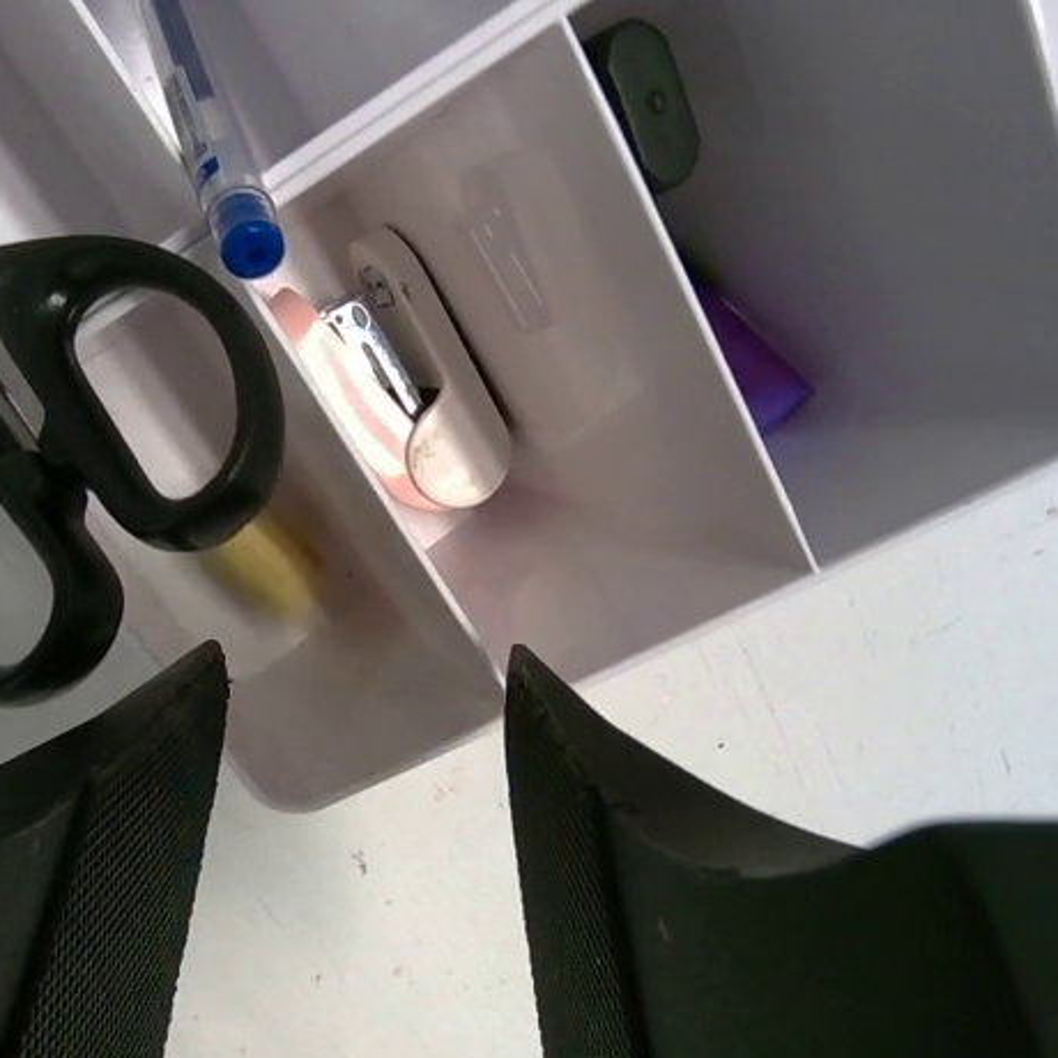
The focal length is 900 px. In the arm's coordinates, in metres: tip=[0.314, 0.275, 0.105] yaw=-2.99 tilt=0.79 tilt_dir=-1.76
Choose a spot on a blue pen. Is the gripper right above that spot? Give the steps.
Blue pen: at (240, 208)
Where the gripper would land: (268, 579)
Error right in the image ≈ -0.022 m
Error up in the image ≈ 0.067 m
Image right, in the arm's axes = (cos(yaw), sin(yaw)) = (cos(-2.99), sin(-2.99)) = (-0.989, -0.151)
Image up, in the arm's axes = (-sin(yaw), cos(yaw)) = (0.151, -0.989)
Move = error right * image right + error up * image up = -0.022 * (-0.989, -0.151) + 0.067 * (0.151, -0.989) = (0.032, -0.063) m
New position = tip + move = (0.314, 0.275) + (0.032, -0.063) = (0.346, 0.212) m
Length of the move = sqrt(0.032^2 + (-0.063)^2) = 0.071 m
Lined up (within 0.02 m)? 0.071 >= 0.02, so no
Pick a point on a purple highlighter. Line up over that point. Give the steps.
Purple highlighter: at (771, 385)
Where the gripper would land: (268, 579)
Error right in the image ≈ 0.090 m
Error up in the image ≈ 0.049 m
Image right, in the arm's axes = (cos(yaw), sin(yaw)) = (cos(-2.99), sin(-2.99)) = (-0.989, -0.151)
Image up, in the arm's axes = (-sin(yaw), cos(yaw)) = (0.151, -0.989)
Move = error right * image right + error up * image up = 0.090 * (-0.989, -0.151) + 0.049 * (0.151, -0.989) = (-0.082, -0.062) m
New position = tip + move = (0.314, 0.275) + (-0.082, -0.062) = (0.232, 0.213) m
Length of the move = sqrt((-0.082)^2 + (-0.062)^2) = 0.103 m
Lined up to begin with (within 0.02 m)? 0.103 >= 0.02, so no
